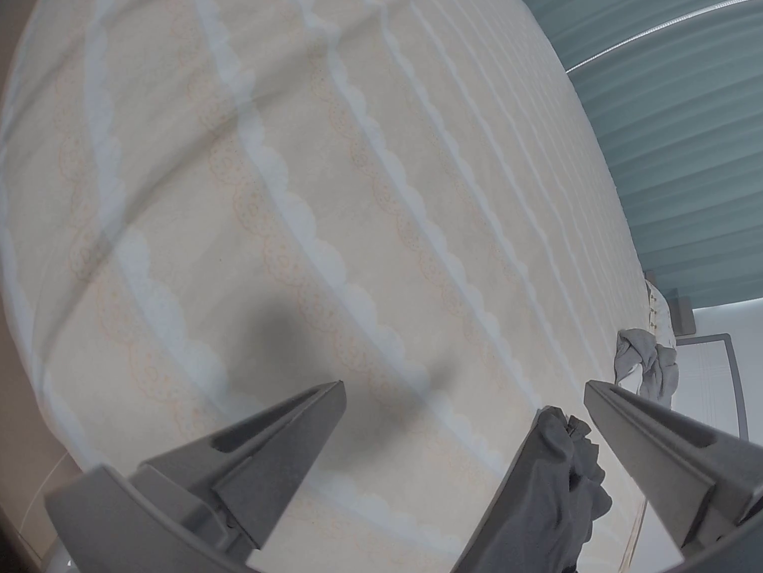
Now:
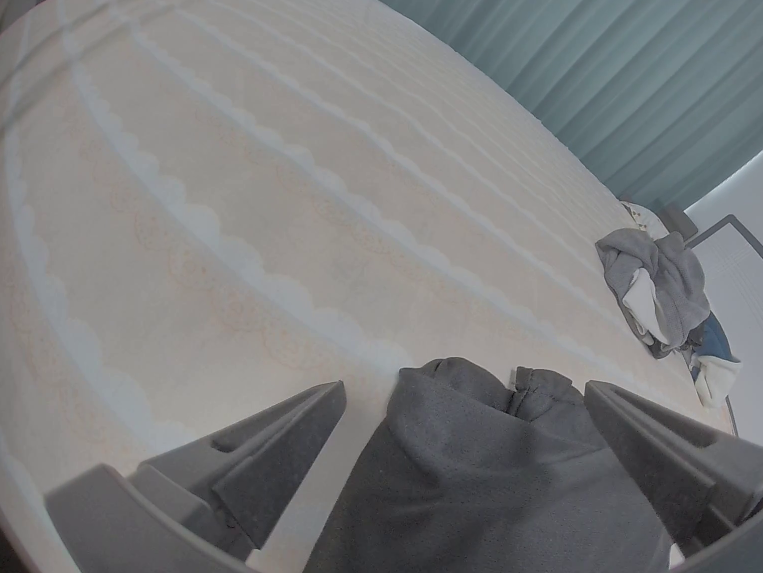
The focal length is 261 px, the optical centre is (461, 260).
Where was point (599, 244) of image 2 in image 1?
[620, 334]
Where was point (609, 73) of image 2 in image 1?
[691, 168]
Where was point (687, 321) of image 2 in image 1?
hidden
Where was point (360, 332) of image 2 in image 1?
[533, 389]
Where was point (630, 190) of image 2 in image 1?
[657, 270]
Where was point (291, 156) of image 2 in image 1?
[519, 271]
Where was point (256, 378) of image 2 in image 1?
[505, 410]
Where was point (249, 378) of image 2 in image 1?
[504, 410]
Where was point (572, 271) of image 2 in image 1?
[601, 355]
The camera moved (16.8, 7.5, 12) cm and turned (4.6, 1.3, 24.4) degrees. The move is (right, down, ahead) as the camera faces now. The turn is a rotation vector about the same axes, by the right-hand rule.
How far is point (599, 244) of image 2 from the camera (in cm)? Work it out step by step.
Same point in image 1: (620, 334)
Lens distortion: too large to triangulate
Depth by eye ≈ 42.9 cm
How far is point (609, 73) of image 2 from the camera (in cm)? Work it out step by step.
Same point in image 1: (691, 168)
Lens distortion: too large to triangulate
Depth by eye ≈ 103.2 cm
